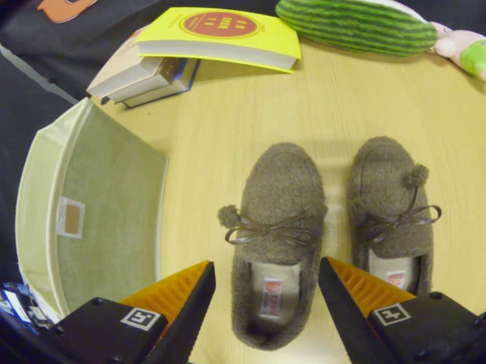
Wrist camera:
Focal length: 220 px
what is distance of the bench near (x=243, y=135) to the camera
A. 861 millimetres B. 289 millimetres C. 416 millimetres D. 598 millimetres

B

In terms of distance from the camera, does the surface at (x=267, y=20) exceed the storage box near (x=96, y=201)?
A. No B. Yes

B

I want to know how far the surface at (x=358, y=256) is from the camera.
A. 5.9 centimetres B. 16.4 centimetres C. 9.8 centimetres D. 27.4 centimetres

B

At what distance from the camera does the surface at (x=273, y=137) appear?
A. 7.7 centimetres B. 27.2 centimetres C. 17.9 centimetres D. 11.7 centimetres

B

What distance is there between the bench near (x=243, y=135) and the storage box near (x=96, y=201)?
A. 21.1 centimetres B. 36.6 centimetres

A

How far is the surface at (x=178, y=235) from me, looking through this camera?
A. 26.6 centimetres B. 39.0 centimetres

A

